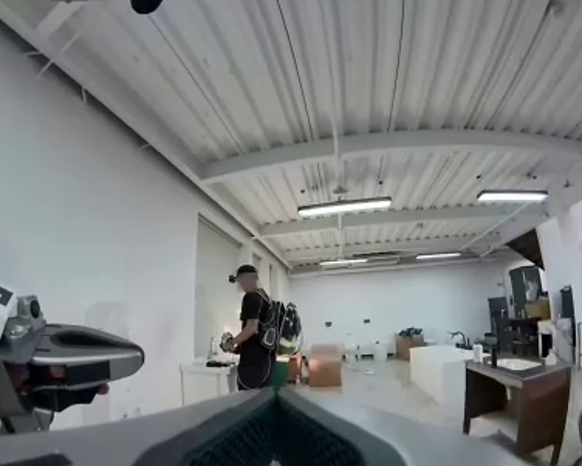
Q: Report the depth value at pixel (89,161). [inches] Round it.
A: Somewhere near 53 in.
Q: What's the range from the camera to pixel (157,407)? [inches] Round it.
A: The depth is 57 in.
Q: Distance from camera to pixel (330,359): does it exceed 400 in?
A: no
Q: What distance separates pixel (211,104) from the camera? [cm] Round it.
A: About 189 cm.
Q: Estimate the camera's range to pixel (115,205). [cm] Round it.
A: 156 cm from the camera.
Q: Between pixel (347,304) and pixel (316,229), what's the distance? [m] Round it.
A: Around 2.38 m, point to point.
